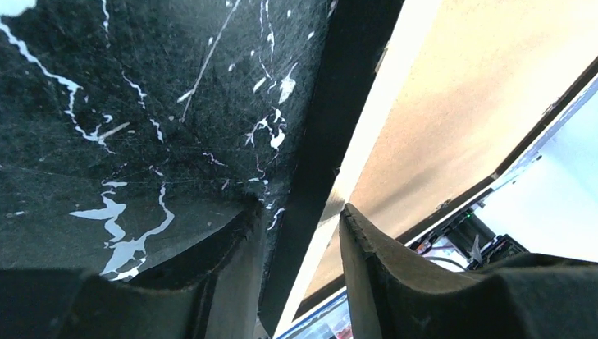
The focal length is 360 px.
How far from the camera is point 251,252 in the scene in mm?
116

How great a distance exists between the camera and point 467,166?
300 millimetres

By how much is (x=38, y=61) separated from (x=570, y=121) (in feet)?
2.66

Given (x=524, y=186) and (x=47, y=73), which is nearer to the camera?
(x=47, y=73)

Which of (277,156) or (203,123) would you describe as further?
(277,156)

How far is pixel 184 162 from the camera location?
0.10 m

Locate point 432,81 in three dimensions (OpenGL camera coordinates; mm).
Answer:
(54, 35, -140)

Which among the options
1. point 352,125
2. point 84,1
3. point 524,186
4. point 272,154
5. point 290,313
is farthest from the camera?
point 524,186

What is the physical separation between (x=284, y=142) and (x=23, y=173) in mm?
75

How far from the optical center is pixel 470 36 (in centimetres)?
13.1

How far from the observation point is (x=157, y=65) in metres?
0.08

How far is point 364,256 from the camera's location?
8.8cm

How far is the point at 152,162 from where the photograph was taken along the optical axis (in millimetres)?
96

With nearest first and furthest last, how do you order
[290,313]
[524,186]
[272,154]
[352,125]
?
[352,125] < [272,154] < [290,313] < [524,186]

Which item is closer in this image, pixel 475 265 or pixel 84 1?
pixel 84 1

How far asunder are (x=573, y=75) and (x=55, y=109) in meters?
0.37

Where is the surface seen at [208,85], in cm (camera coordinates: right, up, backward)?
(-2.2, 2.1, -8.8)

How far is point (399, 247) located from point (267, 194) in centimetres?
6.8

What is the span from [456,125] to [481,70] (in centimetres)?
4.3

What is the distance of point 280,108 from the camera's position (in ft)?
0.37

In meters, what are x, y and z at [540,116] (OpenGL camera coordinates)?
(0.235, 0.052, -0.336)

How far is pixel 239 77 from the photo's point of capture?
0.304ft

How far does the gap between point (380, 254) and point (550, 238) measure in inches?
33.94
